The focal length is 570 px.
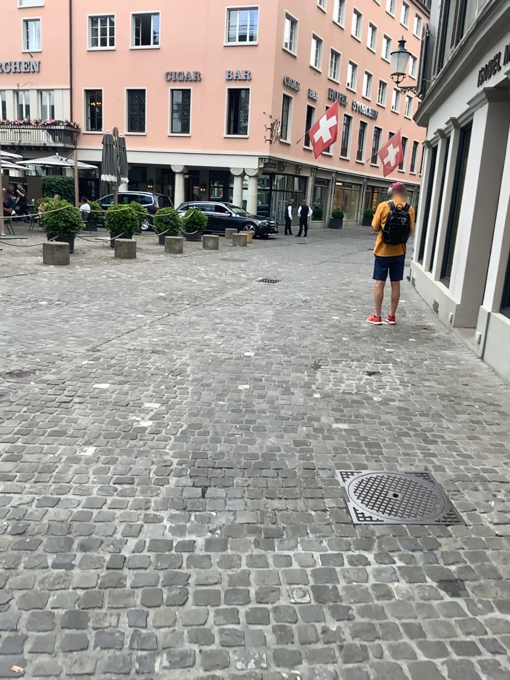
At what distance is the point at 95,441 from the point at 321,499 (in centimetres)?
137

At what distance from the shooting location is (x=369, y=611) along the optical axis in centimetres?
198

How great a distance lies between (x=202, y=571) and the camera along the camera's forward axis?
2176mm

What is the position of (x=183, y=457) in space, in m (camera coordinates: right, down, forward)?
(-0.39, 0.69, 3.14)

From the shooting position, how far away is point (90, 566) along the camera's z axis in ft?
7.17

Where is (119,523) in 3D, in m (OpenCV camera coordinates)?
(-0.59, 0.84, 2.48)

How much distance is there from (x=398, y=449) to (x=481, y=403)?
115 centimetres

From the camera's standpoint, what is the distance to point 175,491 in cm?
277

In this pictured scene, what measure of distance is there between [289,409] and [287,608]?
78.2 inches

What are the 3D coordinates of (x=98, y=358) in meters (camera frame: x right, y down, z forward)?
(-1.30, 0.22, 4.72)

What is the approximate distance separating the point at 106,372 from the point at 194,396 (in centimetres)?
82

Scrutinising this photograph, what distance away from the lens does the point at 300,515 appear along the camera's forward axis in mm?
2596

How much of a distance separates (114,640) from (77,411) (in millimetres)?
2071

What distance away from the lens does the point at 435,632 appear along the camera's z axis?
1.89 m

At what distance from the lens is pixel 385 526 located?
253 cm

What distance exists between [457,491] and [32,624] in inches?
79.8

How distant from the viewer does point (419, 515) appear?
2.63 meters

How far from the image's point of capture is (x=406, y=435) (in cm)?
353
